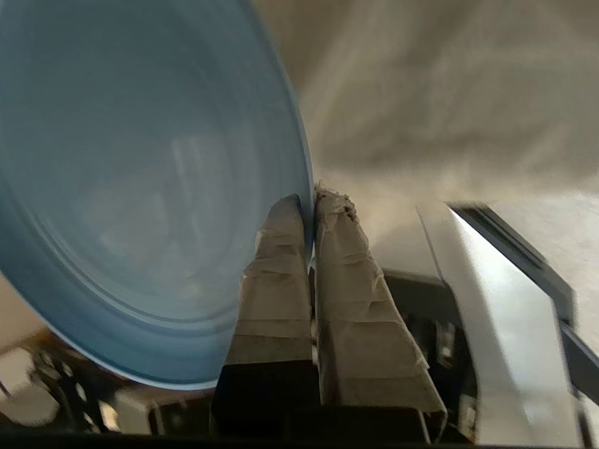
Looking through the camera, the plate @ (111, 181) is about 19 centimeters away.
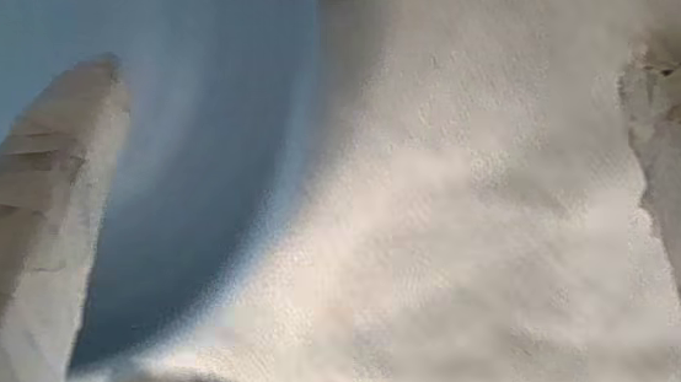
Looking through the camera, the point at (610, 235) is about 16 centimeters away.
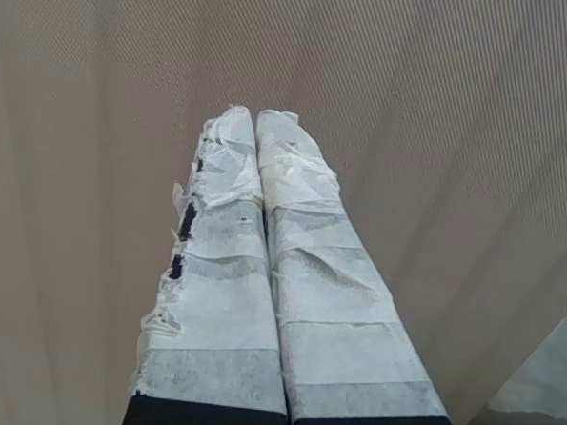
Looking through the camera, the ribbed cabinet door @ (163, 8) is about 23 centimeters away.
